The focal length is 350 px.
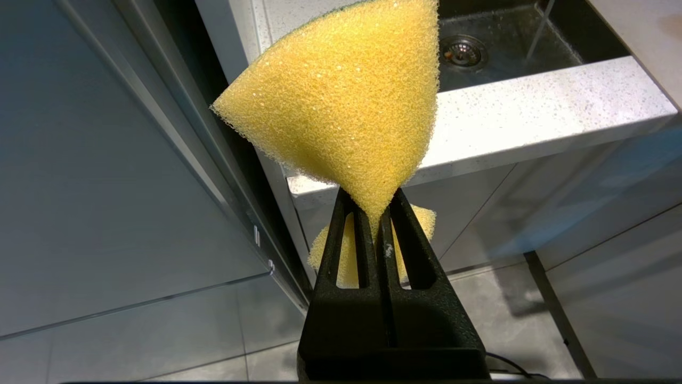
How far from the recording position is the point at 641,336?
0.768 meters

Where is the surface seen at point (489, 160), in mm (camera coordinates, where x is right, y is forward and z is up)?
(174, 408, 43)

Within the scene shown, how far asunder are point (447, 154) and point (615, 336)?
0.807 m

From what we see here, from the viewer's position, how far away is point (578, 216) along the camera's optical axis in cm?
76.0

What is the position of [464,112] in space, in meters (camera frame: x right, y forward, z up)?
(0.147, 0.418, 0.102)

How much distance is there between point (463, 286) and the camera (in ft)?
3.437

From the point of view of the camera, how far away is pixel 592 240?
804 millimetres

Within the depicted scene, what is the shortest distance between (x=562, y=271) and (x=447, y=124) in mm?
771

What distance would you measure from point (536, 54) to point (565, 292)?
25.41 inches

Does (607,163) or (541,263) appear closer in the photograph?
(607,163)

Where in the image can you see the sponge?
[346,101]

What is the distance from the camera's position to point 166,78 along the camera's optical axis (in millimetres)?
193

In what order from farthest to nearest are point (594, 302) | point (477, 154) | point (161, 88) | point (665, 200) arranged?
1. point (594, 302)
2. point (665, 200)
3. point (477, 154)
4. point (161, 88)

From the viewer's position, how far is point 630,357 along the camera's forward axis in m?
0.812

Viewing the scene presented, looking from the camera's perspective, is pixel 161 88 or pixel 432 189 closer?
pixel 161 88

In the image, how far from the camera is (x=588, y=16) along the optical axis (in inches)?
20.85

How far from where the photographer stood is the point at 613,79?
1.451 feet

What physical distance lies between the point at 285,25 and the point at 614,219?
0.759 meters
